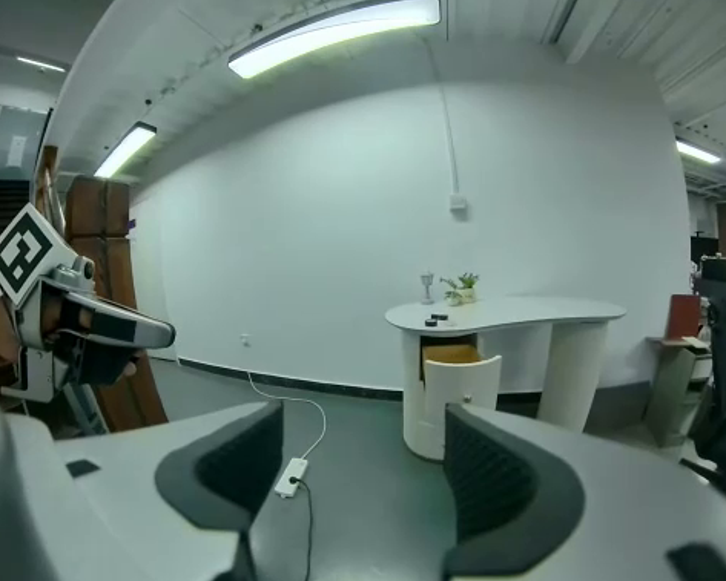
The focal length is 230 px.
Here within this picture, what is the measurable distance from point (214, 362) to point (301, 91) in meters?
2.69

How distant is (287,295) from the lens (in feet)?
5.80

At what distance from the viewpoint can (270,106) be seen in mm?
1598

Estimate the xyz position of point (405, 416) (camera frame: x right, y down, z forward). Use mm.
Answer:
(238, 694, 1179)

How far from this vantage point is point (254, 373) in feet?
6.53

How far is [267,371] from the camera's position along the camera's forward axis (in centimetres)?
194.4

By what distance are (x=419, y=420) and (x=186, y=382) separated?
2206 mm

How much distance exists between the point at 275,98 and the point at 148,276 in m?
2.59

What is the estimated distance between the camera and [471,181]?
1304 millimetres

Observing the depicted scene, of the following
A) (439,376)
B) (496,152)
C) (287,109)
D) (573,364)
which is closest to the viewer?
(439,376)

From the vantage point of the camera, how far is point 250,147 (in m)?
1.69

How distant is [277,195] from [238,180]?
470 mm

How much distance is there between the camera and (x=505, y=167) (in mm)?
1232

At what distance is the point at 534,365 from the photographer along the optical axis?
132.8 cm

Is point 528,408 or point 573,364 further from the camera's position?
point 528,408

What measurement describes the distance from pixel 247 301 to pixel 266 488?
2.07 meters

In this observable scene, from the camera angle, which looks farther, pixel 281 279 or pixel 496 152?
pixel 281 279

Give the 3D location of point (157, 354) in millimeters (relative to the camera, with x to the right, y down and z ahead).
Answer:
(-2748, 858, 2441)

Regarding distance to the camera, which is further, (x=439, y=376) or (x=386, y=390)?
(x=386, y=390)

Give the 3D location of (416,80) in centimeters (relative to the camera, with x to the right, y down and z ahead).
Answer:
(37.9, -147.4, 128.4)

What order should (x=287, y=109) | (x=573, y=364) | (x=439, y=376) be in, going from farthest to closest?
(x=287, y=109) → (x=573, y=364) → (x=439, y=376)

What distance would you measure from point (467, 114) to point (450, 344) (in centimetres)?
144.9

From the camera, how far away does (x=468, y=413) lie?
82 mm
